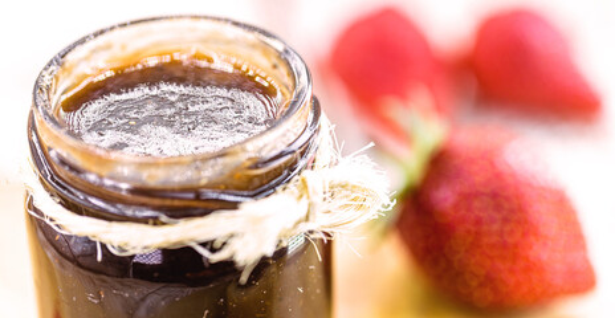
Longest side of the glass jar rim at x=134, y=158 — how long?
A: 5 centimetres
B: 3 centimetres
A: 5 centimetres

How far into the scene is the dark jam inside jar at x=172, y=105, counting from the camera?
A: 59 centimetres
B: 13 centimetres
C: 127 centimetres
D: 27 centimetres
D: 27 centimetres

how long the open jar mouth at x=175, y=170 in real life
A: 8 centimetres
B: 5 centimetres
B: 5 centimetres

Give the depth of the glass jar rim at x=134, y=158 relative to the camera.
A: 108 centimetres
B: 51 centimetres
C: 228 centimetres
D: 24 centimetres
D: 24 centimetres

